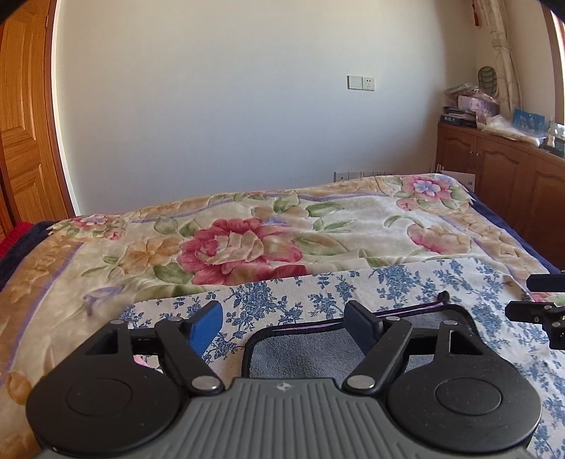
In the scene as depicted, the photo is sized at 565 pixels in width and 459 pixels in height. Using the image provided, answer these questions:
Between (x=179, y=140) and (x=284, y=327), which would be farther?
(x=179, y=140)

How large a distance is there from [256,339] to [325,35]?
1.61 metres

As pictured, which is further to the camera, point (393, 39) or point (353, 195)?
point (393, 39)

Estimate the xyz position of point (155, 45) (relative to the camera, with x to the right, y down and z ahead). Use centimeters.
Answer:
(-75.2, -115.3, 105.4)

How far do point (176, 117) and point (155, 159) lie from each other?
287mm

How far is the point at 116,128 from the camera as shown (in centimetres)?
126.1

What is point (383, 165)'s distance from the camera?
5.282ft

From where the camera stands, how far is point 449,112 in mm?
1361

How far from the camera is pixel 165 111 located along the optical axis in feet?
4.20

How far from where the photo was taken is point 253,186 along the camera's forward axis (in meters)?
1.59

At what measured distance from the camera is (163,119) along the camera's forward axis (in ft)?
4.26

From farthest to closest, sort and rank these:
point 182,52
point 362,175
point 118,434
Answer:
point 362,175 → point 182,52 → point 118,434

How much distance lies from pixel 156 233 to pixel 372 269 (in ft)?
1.80

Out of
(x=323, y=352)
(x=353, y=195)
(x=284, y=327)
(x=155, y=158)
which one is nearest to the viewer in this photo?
(x=323, y=352)

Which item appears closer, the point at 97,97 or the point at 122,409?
the point at 122,409

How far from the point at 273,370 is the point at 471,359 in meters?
0.24

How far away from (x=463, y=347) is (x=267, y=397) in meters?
0.07

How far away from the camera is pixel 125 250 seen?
580mm

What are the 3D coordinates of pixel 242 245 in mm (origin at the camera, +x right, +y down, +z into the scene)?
(-95, 2, 587)

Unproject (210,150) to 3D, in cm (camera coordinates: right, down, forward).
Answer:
(-43.9, -55.3, 144.4)

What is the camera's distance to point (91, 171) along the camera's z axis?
4.446 feet

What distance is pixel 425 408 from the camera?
46 millimetres

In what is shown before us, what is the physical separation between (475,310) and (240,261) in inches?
17.64
